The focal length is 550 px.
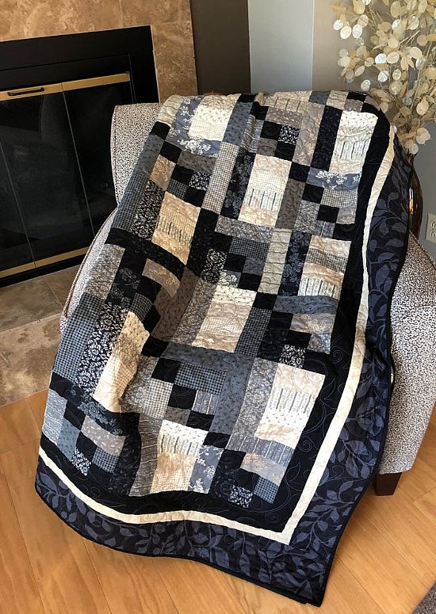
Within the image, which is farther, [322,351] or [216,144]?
[216,144]

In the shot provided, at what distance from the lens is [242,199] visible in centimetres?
140

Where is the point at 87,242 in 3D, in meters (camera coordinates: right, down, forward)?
(-0.54, -0.27, 2.29)

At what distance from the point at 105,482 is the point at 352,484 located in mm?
517

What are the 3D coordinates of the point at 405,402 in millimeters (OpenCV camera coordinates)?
(411, 210, 1201)

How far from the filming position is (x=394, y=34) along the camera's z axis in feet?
4.86

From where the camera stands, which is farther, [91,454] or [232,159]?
[232,159]

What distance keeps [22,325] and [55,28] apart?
1.00 m

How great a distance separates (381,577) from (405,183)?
0.90 meters

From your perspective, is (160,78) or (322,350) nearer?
(322,350)

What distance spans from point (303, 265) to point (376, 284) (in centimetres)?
21

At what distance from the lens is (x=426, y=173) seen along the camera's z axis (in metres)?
2.00

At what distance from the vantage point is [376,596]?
1.17 m

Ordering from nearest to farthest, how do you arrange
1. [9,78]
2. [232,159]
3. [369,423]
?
[369,423], [232,159], [9,78]

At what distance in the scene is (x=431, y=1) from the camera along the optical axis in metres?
1.52

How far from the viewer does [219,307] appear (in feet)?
4.30

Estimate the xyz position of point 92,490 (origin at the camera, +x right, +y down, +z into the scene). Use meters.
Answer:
(-0.27, 0.39, 1.17)

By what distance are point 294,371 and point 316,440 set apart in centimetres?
14

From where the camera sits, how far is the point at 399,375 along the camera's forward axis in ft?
3.84

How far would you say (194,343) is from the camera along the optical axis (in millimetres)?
1225

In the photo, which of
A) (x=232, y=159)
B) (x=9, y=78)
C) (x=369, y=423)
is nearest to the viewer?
(x=369, y=423)

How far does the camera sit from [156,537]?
3.95 ft

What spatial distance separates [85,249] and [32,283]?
10.2 inches
